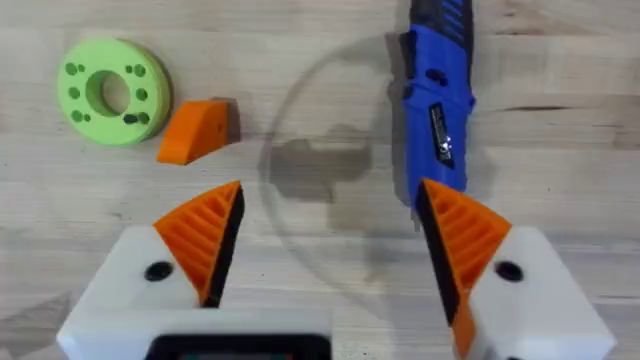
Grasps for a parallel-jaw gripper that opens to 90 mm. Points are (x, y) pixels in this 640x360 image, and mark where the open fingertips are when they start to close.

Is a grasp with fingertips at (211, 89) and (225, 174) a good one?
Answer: No

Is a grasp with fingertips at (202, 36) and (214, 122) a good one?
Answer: No

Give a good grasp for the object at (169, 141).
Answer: [[188, 177], [190, 88]]

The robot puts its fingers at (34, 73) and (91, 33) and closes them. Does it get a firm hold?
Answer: No

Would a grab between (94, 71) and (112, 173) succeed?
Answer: No

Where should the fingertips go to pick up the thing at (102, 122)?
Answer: [[111, 27], [119, 89]]

